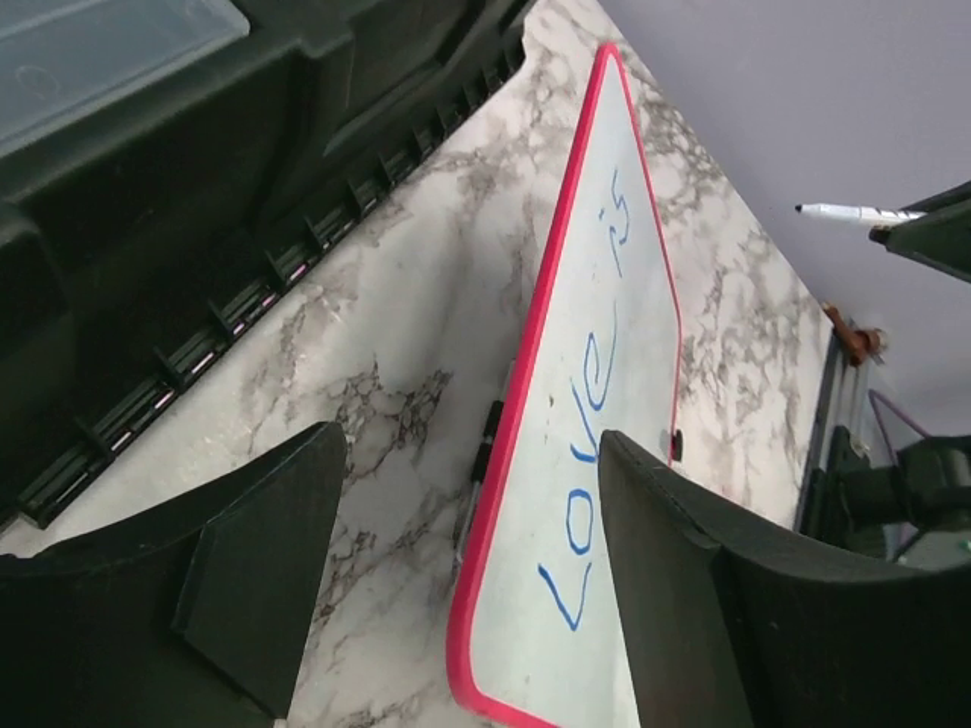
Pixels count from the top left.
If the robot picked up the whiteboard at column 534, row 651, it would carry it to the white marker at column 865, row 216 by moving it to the right in the frame.
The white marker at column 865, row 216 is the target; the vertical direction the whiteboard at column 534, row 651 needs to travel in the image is up.
